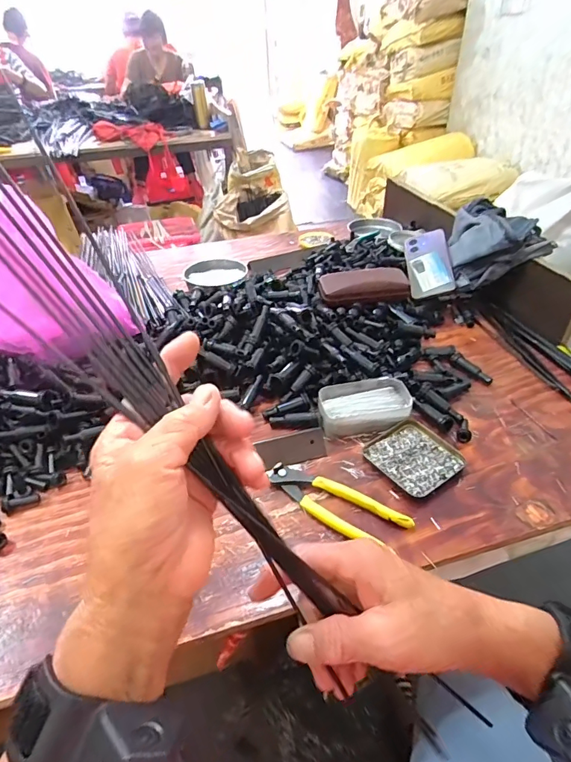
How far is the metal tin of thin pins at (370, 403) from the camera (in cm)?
60.4
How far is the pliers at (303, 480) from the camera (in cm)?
49.7
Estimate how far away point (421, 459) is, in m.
0.547
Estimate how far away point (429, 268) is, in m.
0.823
